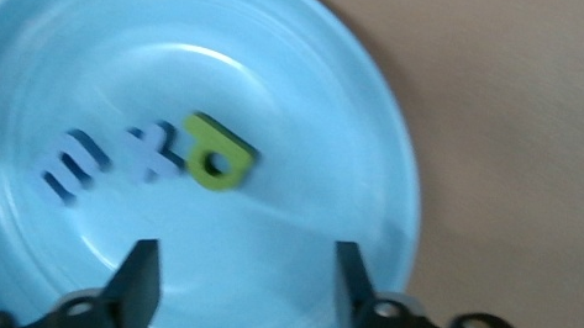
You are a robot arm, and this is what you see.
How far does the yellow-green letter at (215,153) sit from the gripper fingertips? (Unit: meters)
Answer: Approx. 0.056 meters
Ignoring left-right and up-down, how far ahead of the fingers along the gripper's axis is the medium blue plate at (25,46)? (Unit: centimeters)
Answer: Approx. 4.0 centimeters
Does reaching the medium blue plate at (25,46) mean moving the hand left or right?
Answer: Left
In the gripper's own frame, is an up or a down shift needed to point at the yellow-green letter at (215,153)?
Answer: Up
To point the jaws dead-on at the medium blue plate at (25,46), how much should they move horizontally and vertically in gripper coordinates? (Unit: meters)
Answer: Left 0.093 meters, then up 0.081 meters
